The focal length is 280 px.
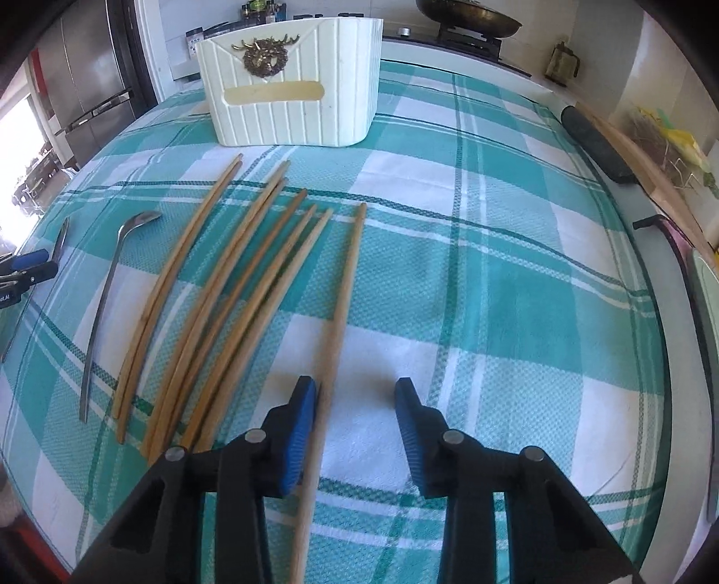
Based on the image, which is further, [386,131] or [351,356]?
[386,131]

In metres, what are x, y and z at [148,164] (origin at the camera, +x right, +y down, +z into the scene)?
(-0.244, -0.174, 0.224)

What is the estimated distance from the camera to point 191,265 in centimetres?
15.4

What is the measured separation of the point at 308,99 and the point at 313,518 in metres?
0.277

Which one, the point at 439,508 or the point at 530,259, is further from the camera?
the point at 530,259

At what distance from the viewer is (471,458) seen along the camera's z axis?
0.067 meters

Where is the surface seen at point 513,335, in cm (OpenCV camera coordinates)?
(8.9, 1.4, 13.8)

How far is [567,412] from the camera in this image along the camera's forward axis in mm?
115

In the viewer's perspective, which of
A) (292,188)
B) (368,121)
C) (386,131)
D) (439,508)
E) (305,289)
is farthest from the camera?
(386,131)

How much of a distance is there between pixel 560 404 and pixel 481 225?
130mm

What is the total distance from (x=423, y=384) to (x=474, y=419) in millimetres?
32

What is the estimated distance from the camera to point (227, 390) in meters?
0.118

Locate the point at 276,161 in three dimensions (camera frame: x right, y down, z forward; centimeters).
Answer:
(-6.7, -12.8, 20.5)

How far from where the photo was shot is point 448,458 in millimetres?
72

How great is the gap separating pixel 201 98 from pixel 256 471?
56.7 centimetres

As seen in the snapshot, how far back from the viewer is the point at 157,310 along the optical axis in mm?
134

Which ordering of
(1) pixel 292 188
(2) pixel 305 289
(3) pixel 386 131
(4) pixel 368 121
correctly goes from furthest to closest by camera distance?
(3) pixel 386 131 > (4) pixel 368 121 > (1) pixel 292 188 > (2) pixel 305 289

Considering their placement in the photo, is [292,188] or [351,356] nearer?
[351,356]

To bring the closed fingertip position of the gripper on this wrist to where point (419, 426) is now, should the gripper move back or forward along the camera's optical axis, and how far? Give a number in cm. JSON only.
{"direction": "back", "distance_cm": 4.3}

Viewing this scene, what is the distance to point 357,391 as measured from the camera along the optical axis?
12.4cm

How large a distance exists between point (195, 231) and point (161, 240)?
35mm

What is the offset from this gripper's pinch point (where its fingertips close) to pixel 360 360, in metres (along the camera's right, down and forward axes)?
(0.001, -0.013, 0.002)

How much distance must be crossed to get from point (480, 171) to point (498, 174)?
19 mm

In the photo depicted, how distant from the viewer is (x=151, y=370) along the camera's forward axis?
4.76 inches

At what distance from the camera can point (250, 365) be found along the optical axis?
0.127m

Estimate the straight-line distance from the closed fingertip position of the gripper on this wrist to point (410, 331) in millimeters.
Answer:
39

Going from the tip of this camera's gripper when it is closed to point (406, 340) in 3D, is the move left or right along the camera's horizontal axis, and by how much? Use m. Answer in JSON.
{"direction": "right", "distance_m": 0.024}
